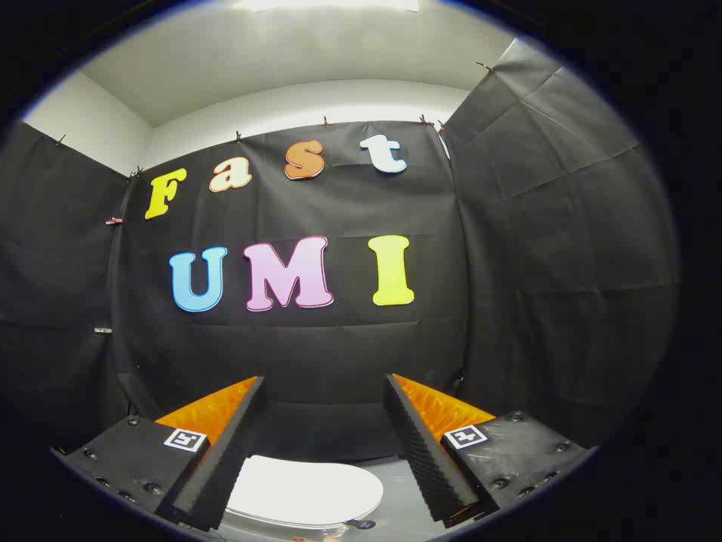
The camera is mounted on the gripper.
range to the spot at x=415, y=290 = 37.3 inches
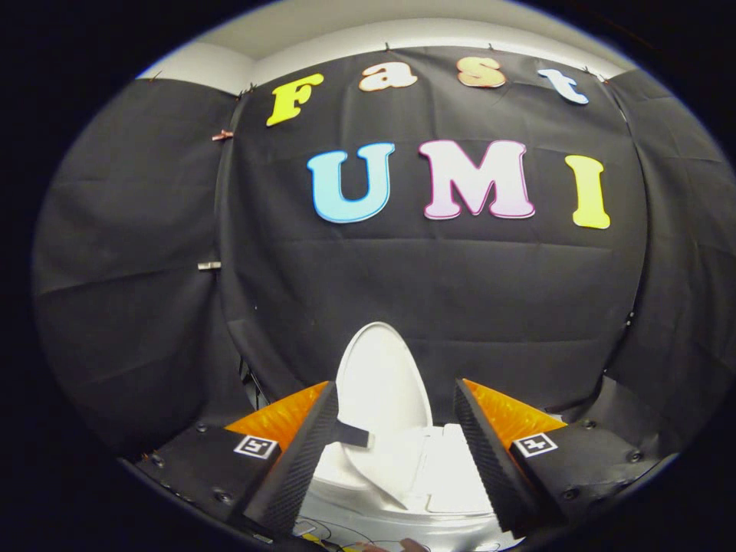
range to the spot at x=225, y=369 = 39.3 inches
